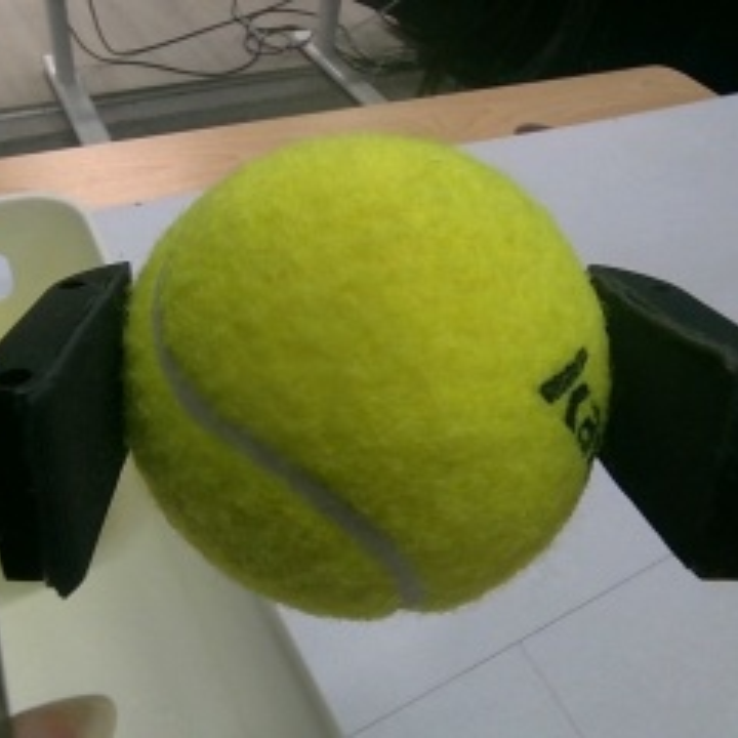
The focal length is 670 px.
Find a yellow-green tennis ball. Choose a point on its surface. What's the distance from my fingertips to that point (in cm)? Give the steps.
Where the fingertips would meet: pixel (342, 340), depth ≈ 10.8 cm
Yellow-green tennis ball: pixel (364, 367), depth ≈ 6.0 cm
Forward = object depth - fingertip depth = 6.0 - 10.8 = -4.8 cm
Right of the fingertips ≈ 0.0 cm
Down from the fingertips ≈ 0.4 cm
Distance = √(forward² + right² + down²) = √((-4.8)² + 0.0² + 0.4²) = 4.8 cm
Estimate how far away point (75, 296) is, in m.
0.09
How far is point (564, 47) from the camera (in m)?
1.55
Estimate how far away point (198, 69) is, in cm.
198.3
